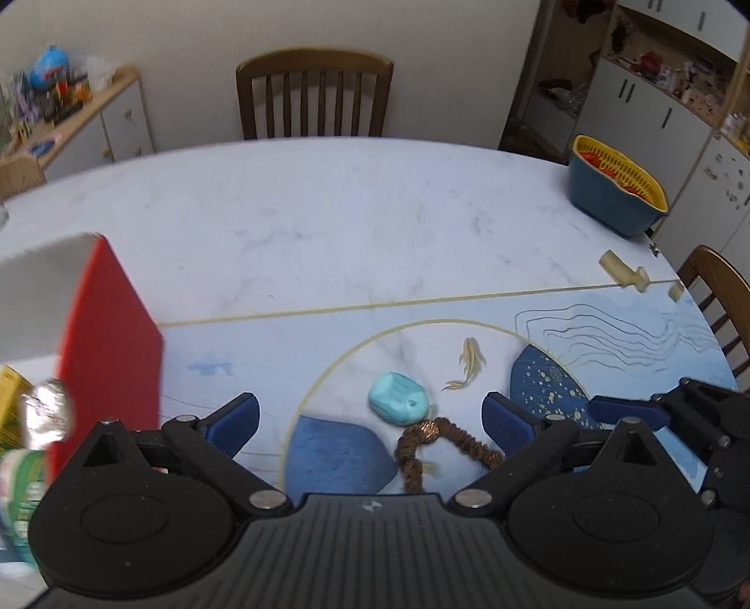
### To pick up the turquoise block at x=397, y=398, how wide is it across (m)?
I'd estimate 0.039 m.

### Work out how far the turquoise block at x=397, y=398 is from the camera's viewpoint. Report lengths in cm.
I'd estimate 21.3 cm.

